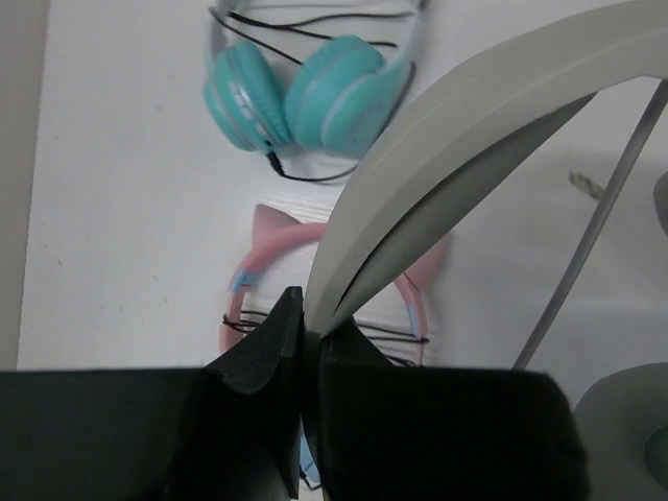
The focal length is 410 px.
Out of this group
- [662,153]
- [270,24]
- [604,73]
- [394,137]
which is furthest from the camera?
[270,24]

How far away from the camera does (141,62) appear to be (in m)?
0.404

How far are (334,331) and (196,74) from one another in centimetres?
36.9

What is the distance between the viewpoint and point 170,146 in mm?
400

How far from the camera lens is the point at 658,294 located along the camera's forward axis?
0.298m

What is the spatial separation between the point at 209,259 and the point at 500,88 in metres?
0.354

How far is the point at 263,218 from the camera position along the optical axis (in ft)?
1.188

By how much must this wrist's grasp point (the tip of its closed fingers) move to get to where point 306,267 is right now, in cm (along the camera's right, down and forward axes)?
(-1.9, -0.5, 21.7)

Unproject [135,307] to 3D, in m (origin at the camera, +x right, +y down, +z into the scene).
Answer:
(-0.204, 0.054, 0.418)

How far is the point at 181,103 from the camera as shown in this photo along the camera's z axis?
0.395 meters

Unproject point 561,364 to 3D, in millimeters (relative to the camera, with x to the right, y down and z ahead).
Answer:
(177, 86, 317)

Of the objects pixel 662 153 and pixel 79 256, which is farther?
pixel 79 256

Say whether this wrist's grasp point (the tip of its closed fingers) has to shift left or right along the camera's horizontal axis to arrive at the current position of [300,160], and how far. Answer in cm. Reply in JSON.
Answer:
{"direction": "left", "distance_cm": 2.4}

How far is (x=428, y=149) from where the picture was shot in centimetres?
8.0

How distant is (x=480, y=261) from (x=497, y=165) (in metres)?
0.255

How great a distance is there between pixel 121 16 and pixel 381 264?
0.454 meters

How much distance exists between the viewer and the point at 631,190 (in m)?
0.299

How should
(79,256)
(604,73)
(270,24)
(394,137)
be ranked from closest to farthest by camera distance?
(604,73)
(394,137)
(270,24)
(79,256)

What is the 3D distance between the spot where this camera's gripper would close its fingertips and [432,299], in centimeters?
21.2

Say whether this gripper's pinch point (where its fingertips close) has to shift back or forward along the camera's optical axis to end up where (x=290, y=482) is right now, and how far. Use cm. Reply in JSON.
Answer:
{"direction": "back", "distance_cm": 6.6}

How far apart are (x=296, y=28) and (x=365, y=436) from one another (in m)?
0.393

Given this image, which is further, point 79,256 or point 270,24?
point 79,256

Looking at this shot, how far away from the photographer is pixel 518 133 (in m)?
0.085

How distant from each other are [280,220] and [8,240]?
0.313 m

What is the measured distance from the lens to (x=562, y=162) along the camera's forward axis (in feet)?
1.020

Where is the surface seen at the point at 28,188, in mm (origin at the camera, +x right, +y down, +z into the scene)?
(-336, -73, 446)
